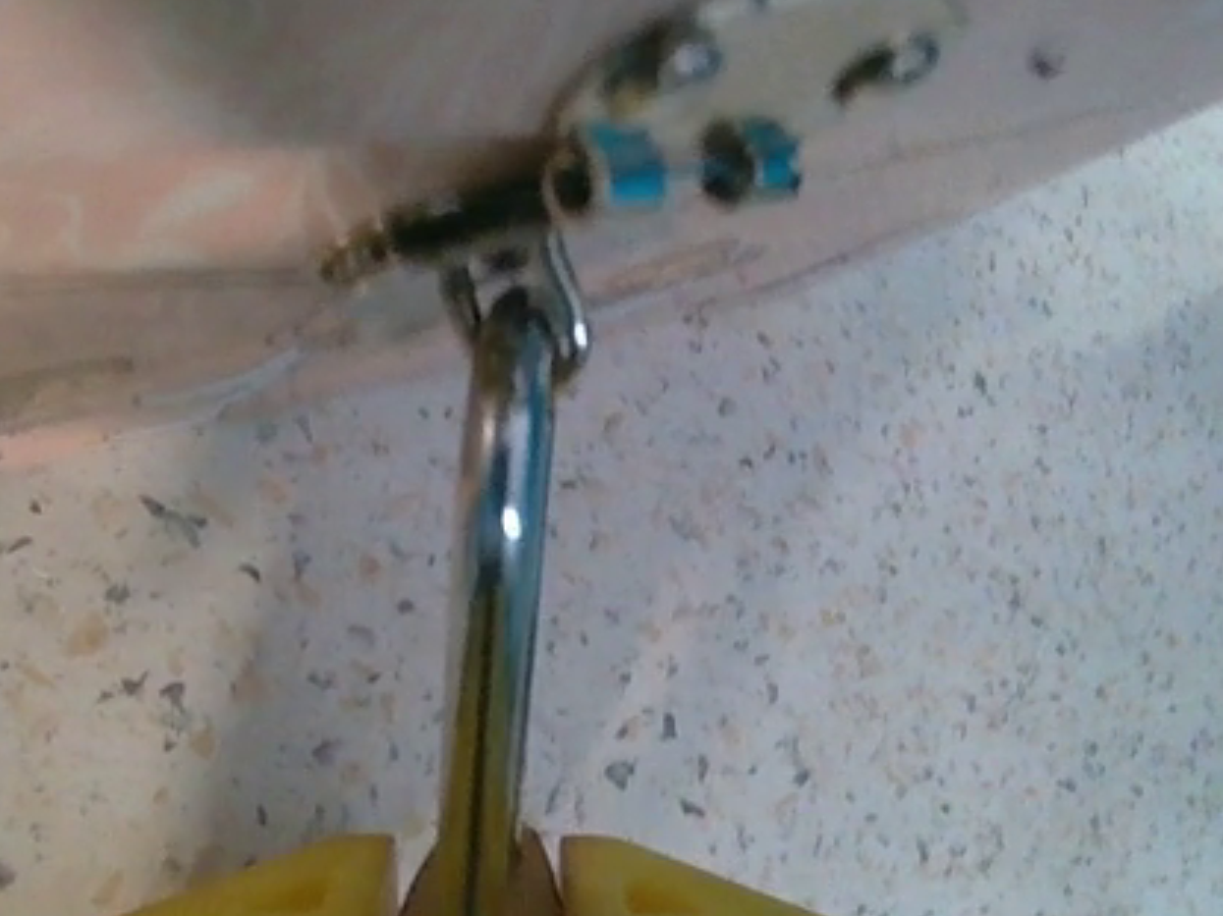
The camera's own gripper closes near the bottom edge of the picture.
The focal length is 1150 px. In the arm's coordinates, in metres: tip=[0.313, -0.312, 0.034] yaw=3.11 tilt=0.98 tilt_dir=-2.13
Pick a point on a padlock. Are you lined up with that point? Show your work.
Padlock: pixel (487, 690)
Going straight down, the gripper lands at: (338, 895)
Error right in the picture ≈ -0.019 m, ignoring height (the point only appears right of the landing spot because of the viewpoint)
Error up in the picture ≈ 0.012 m
Picture right, in the arm's axes = (cos(yaw), sin(yaw)) = (cos(3.11), sin(3.11)) = (-1.000, 0.032)
Picture up, in the arm's axes = (-sin(yaw), cos(yaw)) = (-0.032, -1.000)
Move = error right · picture right + error up · picture up = -0.019 · (-1.000, 0.032) + 0.012 · (-0.032, -1.000) = (0.019, -0.013) m
Goal = tip + move = (0.313, -0.312) + (0.019, -0.013) = (0.332, -0.325) m
Length of the move = √(0.019² + (-0.013)²) = 0.023 m
Lined up (within 0.02 m)? 0.023 ≥ 0.02, so no
